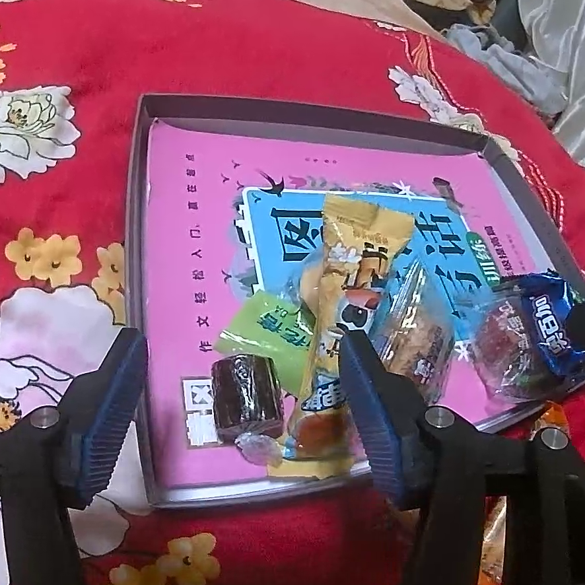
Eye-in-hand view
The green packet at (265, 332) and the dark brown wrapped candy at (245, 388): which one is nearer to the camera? Weighing the green packet at (265, 332) against the dark brown wrapped candy at (245, 388) for camera distance, the nearer is the dark brown wrapped candy.
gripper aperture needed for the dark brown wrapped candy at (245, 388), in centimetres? A grasp on the dark brown wrapped candy at (245, 388) requires a jaw opening of about 2.5 centimeters.
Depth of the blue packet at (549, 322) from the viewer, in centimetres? Judging by eye, the blue packet at (549, 322) is 16.3 centimeters from the camera.
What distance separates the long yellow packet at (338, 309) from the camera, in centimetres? From where the picture was taken, the long yellow packet at (338, 309) is about 14.2 centimeters away.
